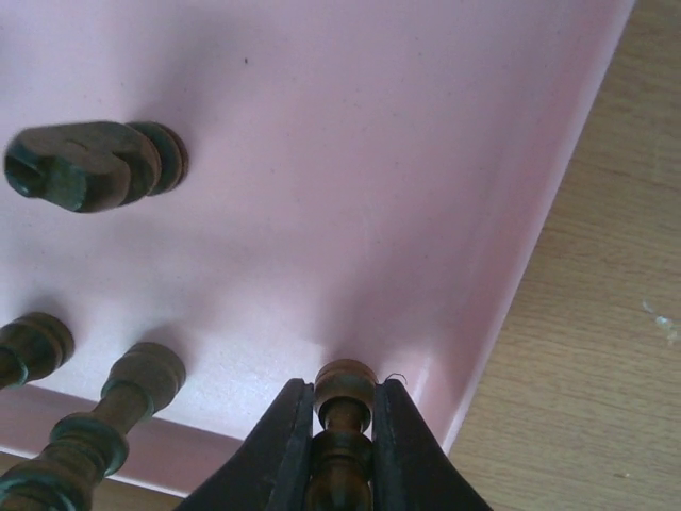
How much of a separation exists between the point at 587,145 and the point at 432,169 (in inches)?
1.37

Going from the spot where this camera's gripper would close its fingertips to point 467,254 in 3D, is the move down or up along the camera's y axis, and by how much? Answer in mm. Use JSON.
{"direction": "up", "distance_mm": 34}

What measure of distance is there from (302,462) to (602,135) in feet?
0.29

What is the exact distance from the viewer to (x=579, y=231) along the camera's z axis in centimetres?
9.7

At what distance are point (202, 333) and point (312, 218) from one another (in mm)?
44

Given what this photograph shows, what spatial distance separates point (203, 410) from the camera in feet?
0.39

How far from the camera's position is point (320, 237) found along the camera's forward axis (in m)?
0.10

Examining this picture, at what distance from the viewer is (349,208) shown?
9.8cm

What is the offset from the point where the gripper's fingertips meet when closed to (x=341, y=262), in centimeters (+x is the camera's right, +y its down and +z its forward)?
(-0.1, -3.2, 0.7)

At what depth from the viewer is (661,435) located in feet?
0.37

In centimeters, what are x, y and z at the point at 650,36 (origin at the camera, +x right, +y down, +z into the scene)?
(6.3, -4.4, 8.4)

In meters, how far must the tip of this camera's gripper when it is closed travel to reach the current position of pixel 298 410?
0.02

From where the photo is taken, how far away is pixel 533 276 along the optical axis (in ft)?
0.34

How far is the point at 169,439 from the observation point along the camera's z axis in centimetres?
12.0

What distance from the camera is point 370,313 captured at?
4.15 inches

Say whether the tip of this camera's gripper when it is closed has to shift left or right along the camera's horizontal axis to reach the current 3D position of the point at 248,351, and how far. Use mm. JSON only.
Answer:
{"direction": "left", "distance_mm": 26}

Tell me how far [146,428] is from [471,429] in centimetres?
9.4

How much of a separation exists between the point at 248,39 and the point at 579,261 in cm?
9.1

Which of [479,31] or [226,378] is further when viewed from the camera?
[226,378]

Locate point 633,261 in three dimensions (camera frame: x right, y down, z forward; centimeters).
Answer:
(7.0, 0.2, 9.9)

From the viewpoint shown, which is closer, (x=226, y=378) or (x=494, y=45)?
(x=494, y=45)

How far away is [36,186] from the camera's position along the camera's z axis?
63 millimetres

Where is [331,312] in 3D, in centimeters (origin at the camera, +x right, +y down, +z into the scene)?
(-0.2, 1.5, 10.6)

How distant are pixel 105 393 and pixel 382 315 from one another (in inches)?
2.74
